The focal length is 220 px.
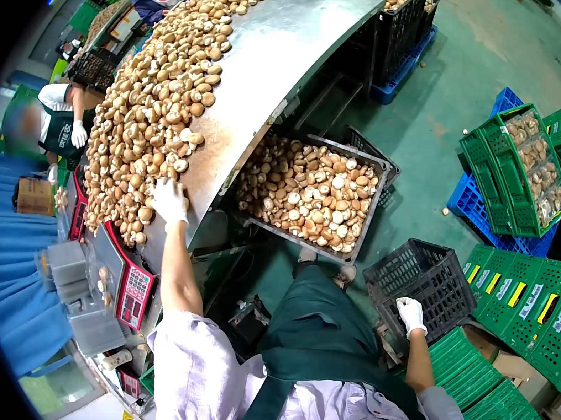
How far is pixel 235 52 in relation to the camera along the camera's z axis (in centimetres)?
57.9

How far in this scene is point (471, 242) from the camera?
93.8 centimetres

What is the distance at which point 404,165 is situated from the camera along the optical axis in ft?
3.639

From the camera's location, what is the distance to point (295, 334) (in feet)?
1.443

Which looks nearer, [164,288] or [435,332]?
[164,288]

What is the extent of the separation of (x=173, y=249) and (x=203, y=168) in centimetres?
25.3

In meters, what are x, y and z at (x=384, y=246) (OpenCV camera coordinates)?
(0.590, 0.208, 1.142)

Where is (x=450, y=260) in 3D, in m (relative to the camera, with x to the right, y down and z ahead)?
(0.597, 0.181, 0.589)

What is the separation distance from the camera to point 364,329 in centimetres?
53.4

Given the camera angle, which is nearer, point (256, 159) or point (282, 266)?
point (256, 159)

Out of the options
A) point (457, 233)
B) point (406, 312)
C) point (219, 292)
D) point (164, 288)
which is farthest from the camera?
point (219, 292)

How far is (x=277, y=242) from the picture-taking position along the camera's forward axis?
128.1 cm

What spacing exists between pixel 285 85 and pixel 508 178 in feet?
3.336

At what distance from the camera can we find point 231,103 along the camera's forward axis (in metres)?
0.563

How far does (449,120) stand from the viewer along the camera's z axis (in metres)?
0.988

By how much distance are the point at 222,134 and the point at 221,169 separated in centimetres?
10.0

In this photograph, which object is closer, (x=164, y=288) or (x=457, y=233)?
(x=164, y=288)

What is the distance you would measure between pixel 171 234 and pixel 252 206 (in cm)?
41.7

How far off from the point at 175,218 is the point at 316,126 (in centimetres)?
93.3

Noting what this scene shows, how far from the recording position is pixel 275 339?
0.431 metres

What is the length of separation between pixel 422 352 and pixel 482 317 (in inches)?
24.53

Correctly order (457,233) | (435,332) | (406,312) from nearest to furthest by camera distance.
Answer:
(406,312), (435,332), (457,233)

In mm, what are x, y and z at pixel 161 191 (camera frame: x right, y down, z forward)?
(-320, -50, 520)
